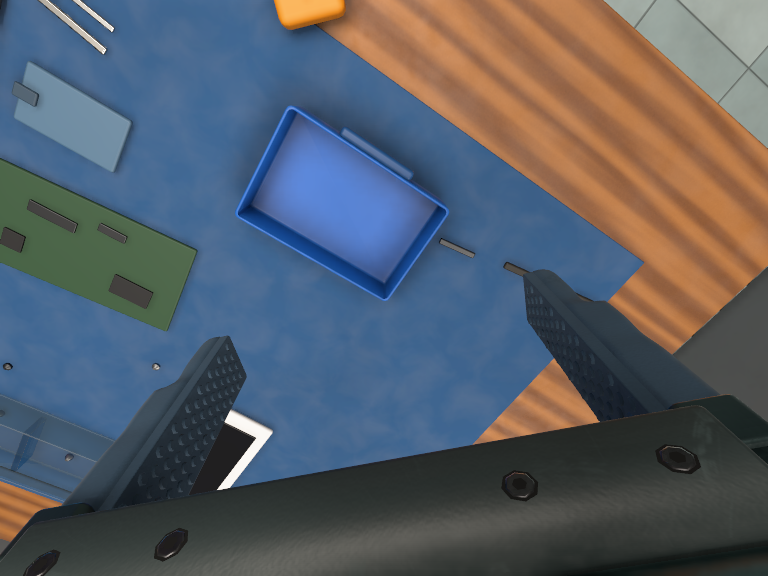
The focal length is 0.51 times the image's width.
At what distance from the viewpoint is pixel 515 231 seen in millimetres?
452

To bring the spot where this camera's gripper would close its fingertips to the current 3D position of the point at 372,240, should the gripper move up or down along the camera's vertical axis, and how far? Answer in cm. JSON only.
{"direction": "up", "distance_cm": 6.8}

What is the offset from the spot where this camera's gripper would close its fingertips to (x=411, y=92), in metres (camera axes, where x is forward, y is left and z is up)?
(0.245, -0.030, 0.208)

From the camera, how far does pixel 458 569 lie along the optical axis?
46 mm

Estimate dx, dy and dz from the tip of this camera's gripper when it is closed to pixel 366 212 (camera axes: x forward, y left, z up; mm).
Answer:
(286, 17, 97)

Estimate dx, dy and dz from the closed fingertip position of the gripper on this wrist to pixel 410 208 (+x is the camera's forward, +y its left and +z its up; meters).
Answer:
(0.285, -0.031, 0.102)

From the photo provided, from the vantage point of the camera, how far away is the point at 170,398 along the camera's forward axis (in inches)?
4.64

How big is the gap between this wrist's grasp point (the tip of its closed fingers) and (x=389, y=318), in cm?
34.3

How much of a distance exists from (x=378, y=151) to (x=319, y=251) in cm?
12.7

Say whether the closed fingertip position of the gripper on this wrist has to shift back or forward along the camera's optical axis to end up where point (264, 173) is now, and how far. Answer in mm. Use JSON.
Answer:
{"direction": "forward", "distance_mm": 262}

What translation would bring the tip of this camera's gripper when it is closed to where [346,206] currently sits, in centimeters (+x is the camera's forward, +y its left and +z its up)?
(28.3, 3.8, 10.3)

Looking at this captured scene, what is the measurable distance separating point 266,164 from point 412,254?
0.174 meters

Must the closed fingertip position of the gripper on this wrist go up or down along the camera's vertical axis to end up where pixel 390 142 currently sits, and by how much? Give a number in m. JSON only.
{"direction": "up", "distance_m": 0.165}

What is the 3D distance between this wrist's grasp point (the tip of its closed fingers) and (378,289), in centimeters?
29.6

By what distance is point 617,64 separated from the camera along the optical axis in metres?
0.389

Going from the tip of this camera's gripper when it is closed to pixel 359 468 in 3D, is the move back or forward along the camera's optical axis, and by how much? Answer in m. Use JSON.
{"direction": "back", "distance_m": 0.089}

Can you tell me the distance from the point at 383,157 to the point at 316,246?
12.8cm

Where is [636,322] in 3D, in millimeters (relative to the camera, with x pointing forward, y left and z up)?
(504, -317, -43)

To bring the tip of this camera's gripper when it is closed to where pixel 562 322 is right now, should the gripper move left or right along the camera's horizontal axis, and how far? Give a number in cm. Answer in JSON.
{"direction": "right", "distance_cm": 5.2}

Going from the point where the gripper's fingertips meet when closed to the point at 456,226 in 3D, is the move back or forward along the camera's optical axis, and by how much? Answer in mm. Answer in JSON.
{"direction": "forward", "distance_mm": 297}
